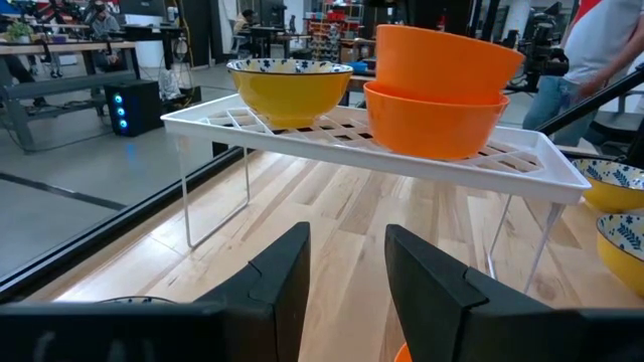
**Is it at most 40 cm in a straight line from the gripper's fingertips to the plain orange bowl seen at column 428, row 130? Yes or no?**
Yes.

**In image coordinates, is the white rack seen at column 519, row 166 located right or left of the patterned bowl seen at column 620, row 227?**
Left.

**To get the plain orange bowl seen at column 428, row 130 over to the patterned bowl seen at column 620, row 227, would it have to move closer to the camera or farther from the camera?**
Farther.

**Please state whether the white rack seen at column 519, row 166 is down or up from the patterned bowl seen at column 620, row 227 in the image frame.**
Up.

**Would going 30 cm forward take the gripper's fingertips beyond the white rack seen at column 519, row 166? Yes or no?**
Yes.

